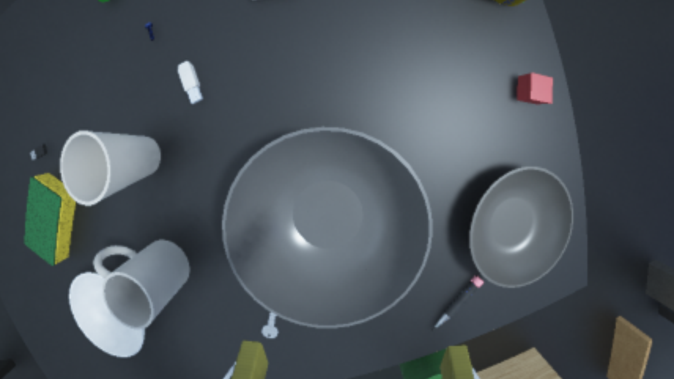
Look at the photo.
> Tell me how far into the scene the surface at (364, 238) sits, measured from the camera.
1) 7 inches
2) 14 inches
2) 14 inches
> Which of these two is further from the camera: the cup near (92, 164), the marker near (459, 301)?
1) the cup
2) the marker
2) the marker
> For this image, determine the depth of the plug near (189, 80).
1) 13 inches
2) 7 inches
1) 13 inches
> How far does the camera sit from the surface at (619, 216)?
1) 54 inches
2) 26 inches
1) 54 inches
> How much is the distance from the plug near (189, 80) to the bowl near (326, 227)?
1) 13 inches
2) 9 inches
2) 9 inches
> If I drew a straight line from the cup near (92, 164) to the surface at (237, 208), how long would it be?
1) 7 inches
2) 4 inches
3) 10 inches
1) 7 inches
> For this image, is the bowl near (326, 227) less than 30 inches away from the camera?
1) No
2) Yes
2) Yes
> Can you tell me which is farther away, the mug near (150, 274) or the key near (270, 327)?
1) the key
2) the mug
1) the key
